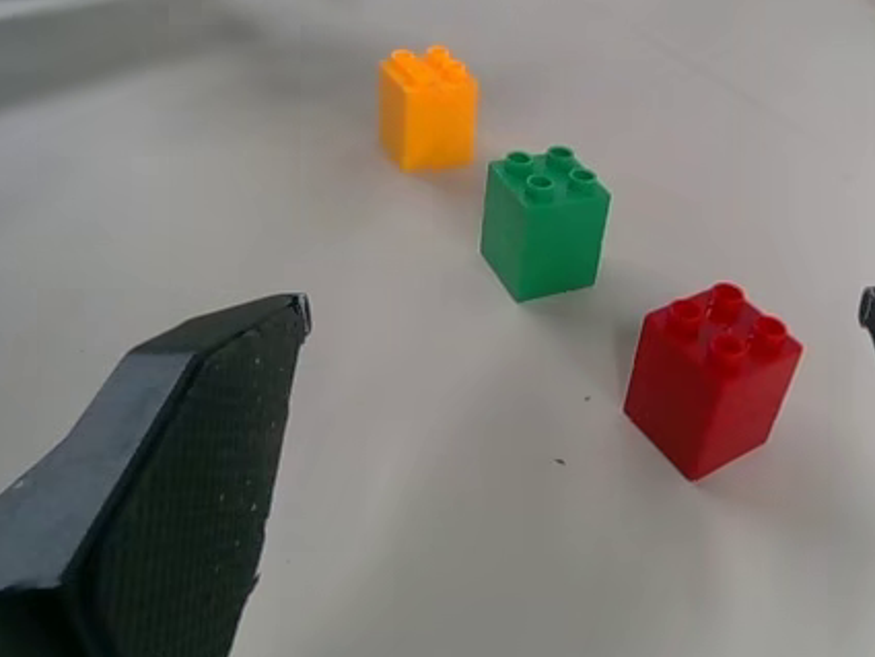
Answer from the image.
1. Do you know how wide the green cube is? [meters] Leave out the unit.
0.045
